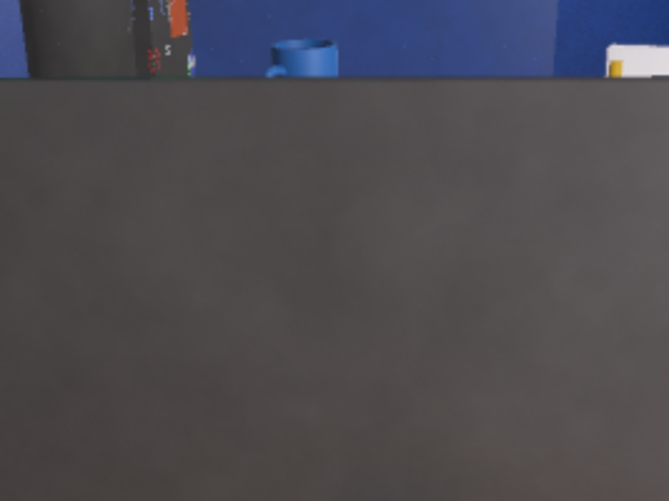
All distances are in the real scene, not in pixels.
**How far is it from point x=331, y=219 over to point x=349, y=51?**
66.3 inches.

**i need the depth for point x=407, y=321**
18.1 inches.

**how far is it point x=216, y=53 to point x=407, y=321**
69.0 inches.

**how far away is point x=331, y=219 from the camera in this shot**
17.7 inches.

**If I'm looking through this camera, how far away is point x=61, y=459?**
20.3 inches.

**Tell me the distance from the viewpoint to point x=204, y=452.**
19.7 inches.

